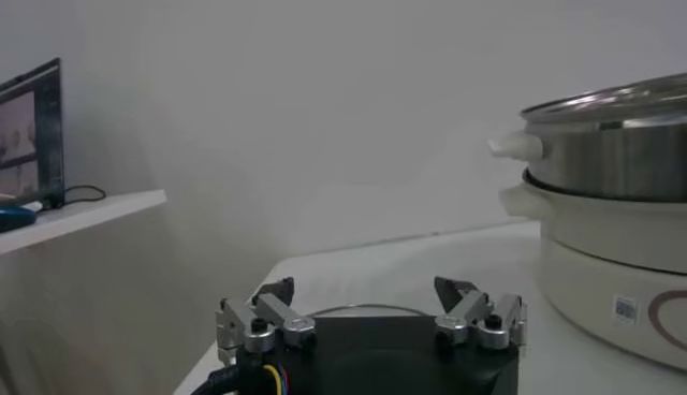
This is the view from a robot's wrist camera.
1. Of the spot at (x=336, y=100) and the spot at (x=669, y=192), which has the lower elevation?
The spot at (x=669, y=192).
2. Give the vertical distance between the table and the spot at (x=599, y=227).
~12.1cm.
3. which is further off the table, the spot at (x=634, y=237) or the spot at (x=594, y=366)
The spot at (x=634, y=237).
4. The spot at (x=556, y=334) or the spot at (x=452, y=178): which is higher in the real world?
The spot at (x=452, y=178).
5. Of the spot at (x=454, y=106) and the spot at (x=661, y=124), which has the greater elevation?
The spot at (x=454, y=106).
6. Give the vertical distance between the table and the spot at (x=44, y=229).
~21.3cm.
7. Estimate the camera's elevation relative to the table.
~24.6cm.
